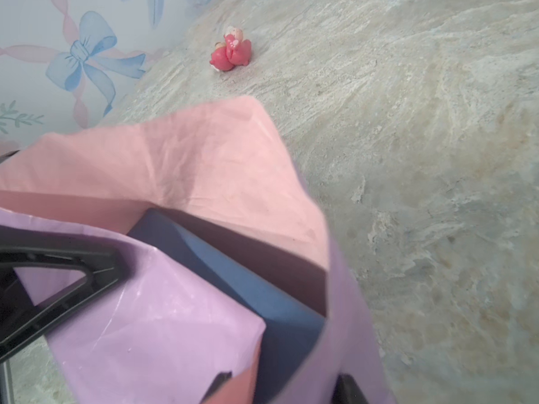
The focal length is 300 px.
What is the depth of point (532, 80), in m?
0.24
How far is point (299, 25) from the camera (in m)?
0.42
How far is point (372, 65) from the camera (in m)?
0.33
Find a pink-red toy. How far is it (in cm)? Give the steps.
Position in the image: (232, 54)
Edge pixels: (216, 44), (250, 58)
Apparent size = √((250 - 216)² + (58 - 44)²) = 37 px
Actual size ≈ 4.8 cm
Distance = focal length · actual size / apparent size = 300 · 4.8 / 37 = 38.9 cm
